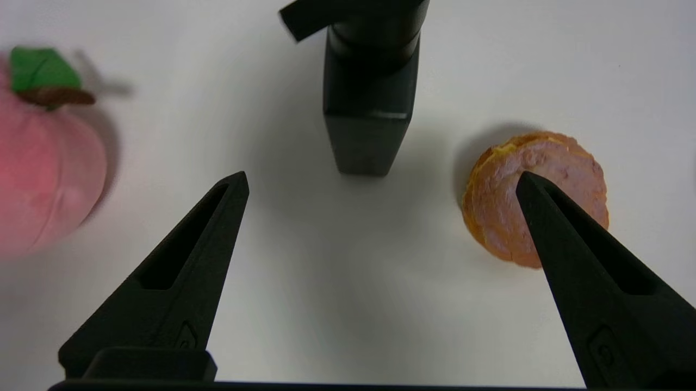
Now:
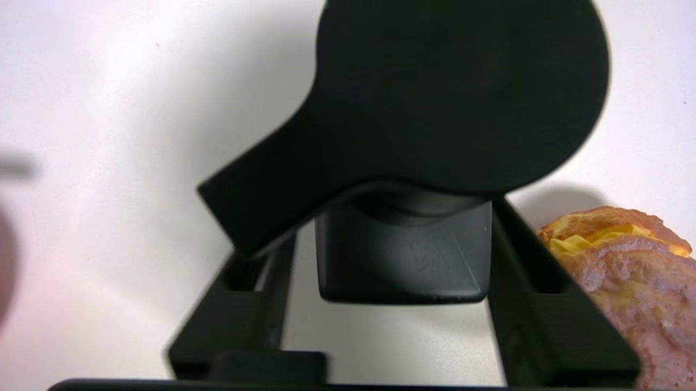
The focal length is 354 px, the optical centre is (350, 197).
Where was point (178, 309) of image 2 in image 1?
hidden
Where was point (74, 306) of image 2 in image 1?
[156, 182]
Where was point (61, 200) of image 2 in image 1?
[150, 109]
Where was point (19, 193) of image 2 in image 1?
[122, 102]
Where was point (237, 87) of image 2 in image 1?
[279, 37]
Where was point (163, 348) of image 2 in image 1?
hidden
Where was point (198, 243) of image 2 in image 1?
[244, 145]
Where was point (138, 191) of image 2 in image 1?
[204, 107]
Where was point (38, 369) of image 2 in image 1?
[131, 221]
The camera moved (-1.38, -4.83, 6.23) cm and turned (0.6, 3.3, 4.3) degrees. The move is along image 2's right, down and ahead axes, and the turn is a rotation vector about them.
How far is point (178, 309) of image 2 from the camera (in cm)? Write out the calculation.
In image 1: hidden, so can't triangulate
Depth by eye: about 16.4 cm
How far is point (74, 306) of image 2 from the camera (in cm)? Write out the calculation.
In image 1: (156, 182)
Lens distortion: small
Without the rotation = (156, 182) rotated by (-0.6, -3.3, -4.3) degrees = (128, 201)
Parallax in y = 201 - 306 = -105 px
Pixels from centre = 201 - 197 = 4 px
Depth = (focal length * move down - pixels from centre * move ahead) / parallax = (354 * (-4.83) - 4 * 6.23) / (-105) = (-1709.82 - 24.92) / (-105) = -1734.74 / (-105) = 16.5 cm
